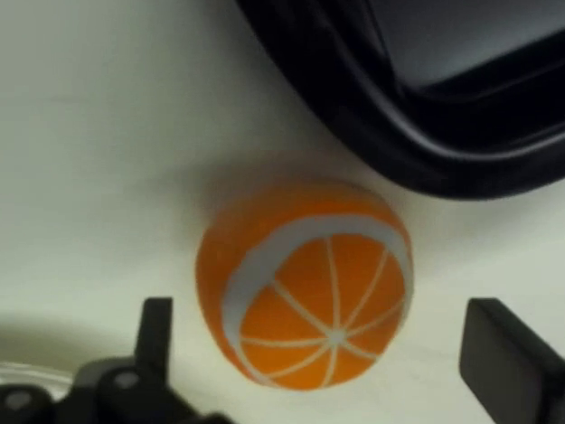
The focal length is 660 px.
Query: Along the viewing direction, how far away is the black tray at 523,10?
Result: I'd estimate 0.17 metres.
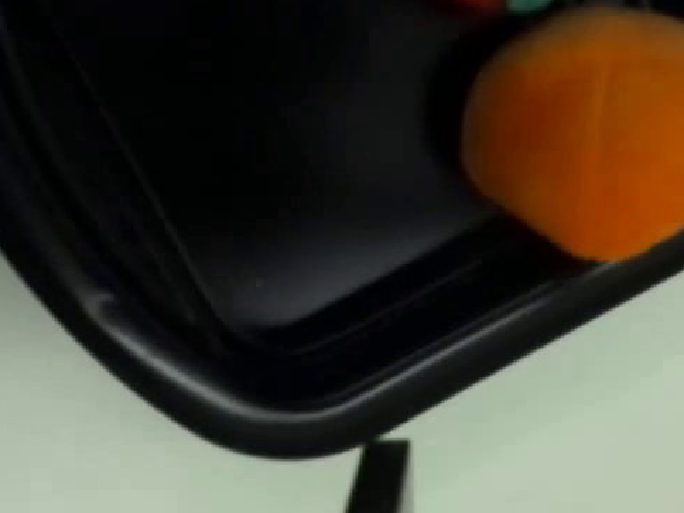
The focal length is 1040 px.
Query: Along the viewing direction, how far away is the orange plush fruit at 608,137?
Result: I'd estimate 0.20 metres.
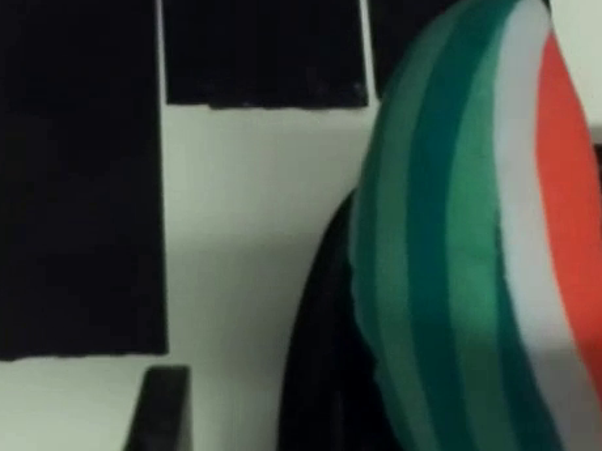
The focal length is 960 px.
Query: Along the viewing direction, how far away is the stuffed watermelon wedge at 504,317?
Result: I'd estimate 0.16 metres.
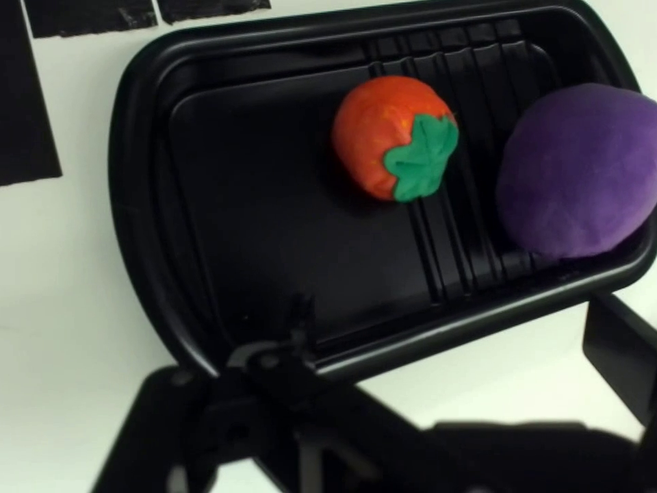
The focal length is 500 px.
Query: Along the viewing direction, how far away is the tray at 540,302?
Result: I'd estimate 0.23 metres.
